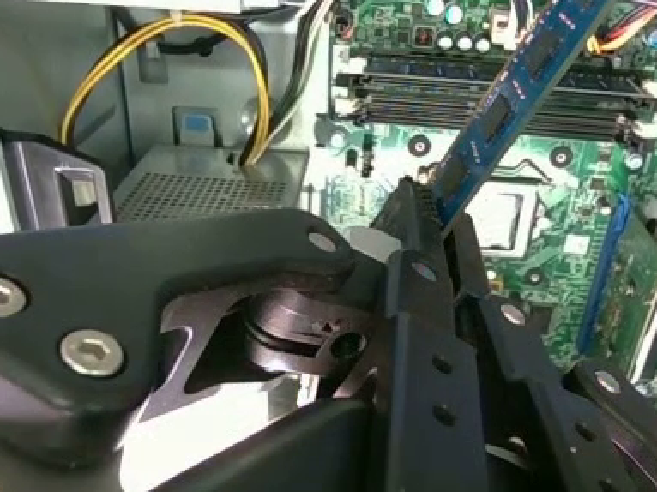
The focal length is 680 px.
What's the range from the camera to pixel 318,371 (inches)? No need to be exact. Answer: That's 5 in.
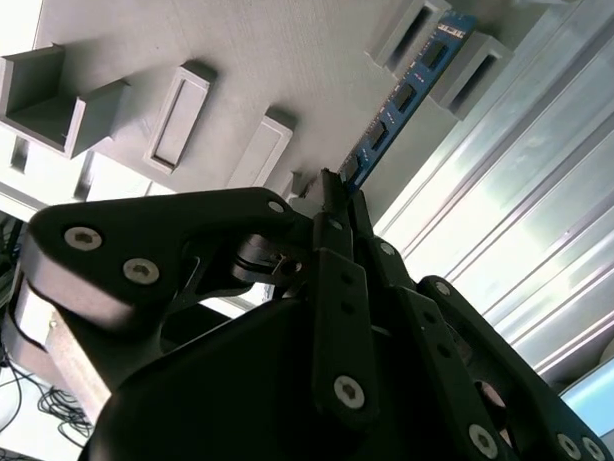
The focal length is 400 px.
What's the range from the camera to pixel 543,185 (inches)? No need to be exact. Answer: That's 9 in.
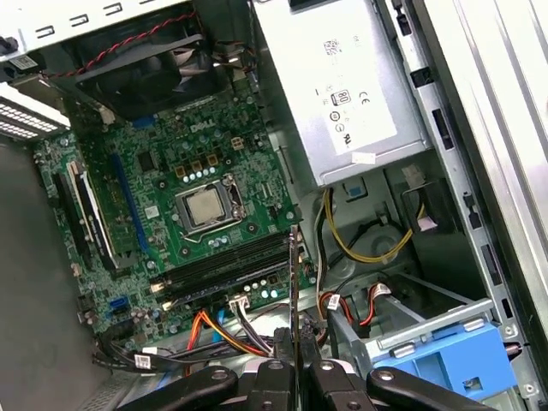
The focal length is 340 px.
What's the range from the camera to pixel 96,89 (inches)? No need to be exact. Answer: That's 9 in.
